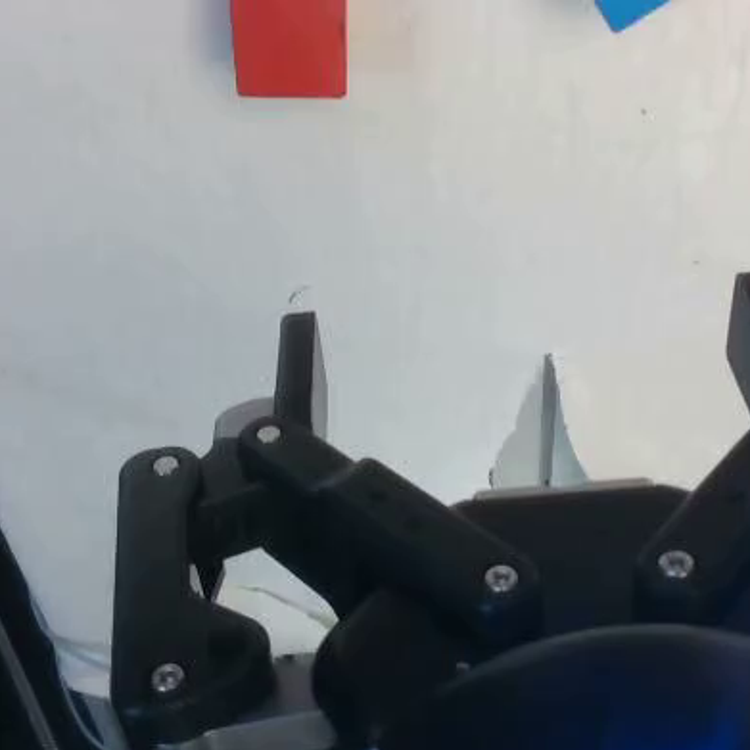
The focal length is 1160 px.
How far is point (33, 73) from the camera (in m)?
0.575
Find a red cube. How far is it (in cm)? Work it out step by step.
Pixel: (288, 39)
Endpoints: (234, 48), (346, 48)
Size in the image = 346 − 234 = 112 px
True size ≈ 4.8 cm
Distance = focal length × true size ÷ size in the image = 1160 × 4.8 ÷ 112 = 49.7 cm
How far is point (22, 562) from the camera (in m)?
0.855
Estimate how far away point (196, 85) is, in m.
0.578
